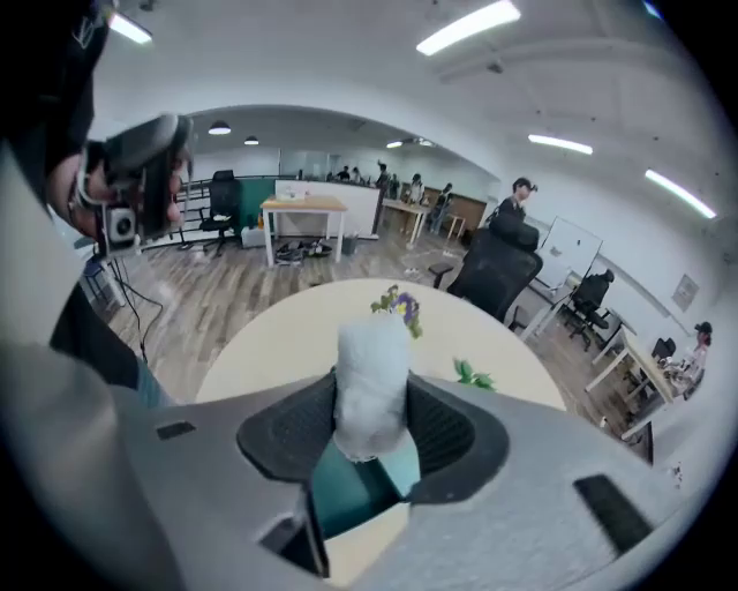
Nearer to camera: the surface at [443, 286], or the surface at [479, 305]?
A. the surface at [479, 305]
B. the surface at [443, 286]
A
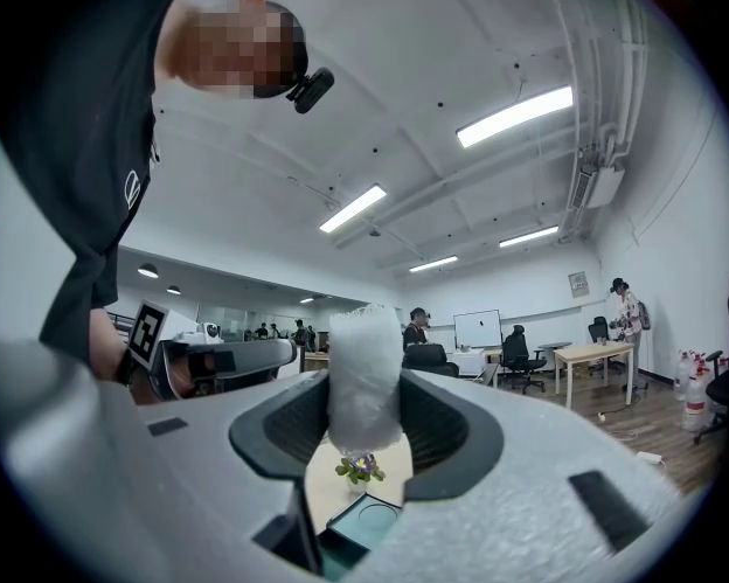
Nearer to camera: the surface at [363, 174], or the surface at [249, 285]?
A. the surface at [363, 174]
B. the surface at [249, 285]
A
